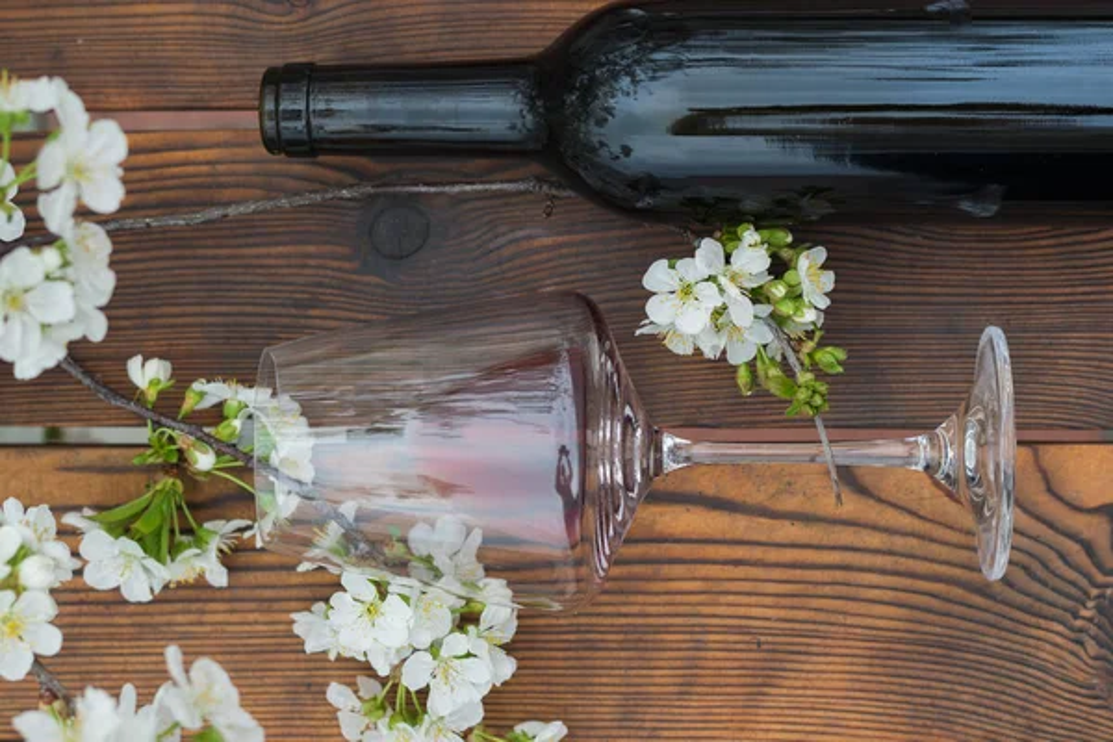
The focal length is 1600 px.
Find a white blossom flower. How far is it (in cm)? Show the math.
Pixel: (80, 166)
Endpoints: (60, 232), (80, 99)
Size in the image = sqrt((80 - 60)^2 + (232 - 99)^2) = 134 px
Actual size: about 3.4 cm
Depth = focal length * actual size / size in the image = 1600 * 3.4 / 134 = 40.6 cm
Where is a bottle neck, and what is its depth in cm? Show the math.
Pixel: (401, 108)
Endpoints: (260, 108), (542, 108)
Size in the image = 542 - 260 = 282 px
Actual size: about 8.1 cm
Depth = focal length * actual size / size in the image = 1600 * 8.1 / 282 = 46.0 cm
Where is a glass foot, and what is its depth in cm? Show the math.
Pixel: (984, 453)
Endpoints: (985, 329), (987, 577)
Size in the image = sqrt((987 - 985)^2 + (577 - 329)^2) = 248 px
Actual size: about 7.6 cm
Depth = focal length * actual size / size in the image = 1600 * 7.6 / 248 = 49.0 cm
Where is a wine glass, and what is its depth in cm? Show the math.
Pixel: (533, 449)
Endpoints: (255, 444), (1011, 455)
Size in the image = sqrt((1011 - 255)^2 + (455 - 444)^2) = 756 px
Actual size: about 21.1 cm
Depth = focal length * actual size / size in the image = 1600 * 21.1 / 756 = 44.7 cm
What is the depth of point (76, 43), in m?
0.53
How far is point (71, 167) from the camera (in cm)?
40.0
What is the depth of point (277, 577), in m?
0.54
